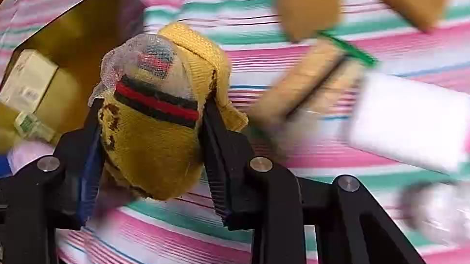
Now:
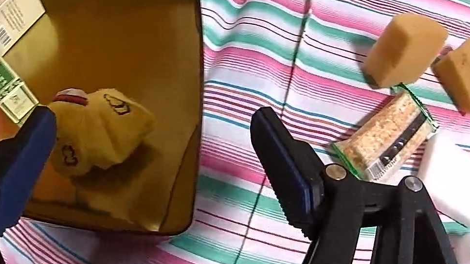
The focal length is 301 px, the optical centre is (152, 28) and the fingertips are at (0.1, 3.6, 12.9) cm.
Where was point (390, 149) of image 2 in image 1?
[301, 104]
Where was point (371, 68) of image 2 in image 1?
[286, 25]
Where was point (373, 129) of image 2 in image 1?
[285, 88]
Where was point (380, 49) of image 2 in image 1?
[281, 7]
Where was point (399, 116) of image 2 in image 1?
[312, 68]
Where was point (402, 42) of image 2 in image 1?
out of view
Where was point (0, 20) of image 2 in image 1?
[24, 84]
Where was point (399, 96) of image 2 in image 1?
[315, 45]
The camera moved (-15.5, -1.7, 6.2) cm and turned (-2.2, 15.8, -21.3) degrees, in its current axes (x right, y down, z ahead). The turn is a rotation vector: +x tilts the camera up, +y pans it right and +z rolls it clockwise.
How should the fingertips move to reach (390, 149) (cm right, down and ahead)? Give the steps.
Match in image 1: (301, 104)
Lens distortion: too large to triangulate
Depth by eye ≈ 15.9 cm
Right of the camera ≈ 18.0 cm
Down from the camera ≈ 9.1 cm
Offset = (right, down, depth) − fingertips = (18.0, 9.1, 15.9) − (0.1, 3.6, 12.9) = (17.9, 5.5, 3.0) cm
Is that point where the fingertips would close? no
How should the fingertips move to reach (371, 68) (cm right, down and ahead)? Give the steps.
Match in image 1: (286, 25)
Lens distortion: too large to triangulate
Depth by eye ≈ 21.5 cm
Right of the camera ≈ 19.7 cm
Down from the camera ≈ 3.6 cm
Offset = (right, down, depth) − fingertips = (19.7, 3.6, 21.5) − (0.1, 3.6, 12.9) = (19.6, 0.0, 8.6) cm
Is that point where the fingertips would close? no
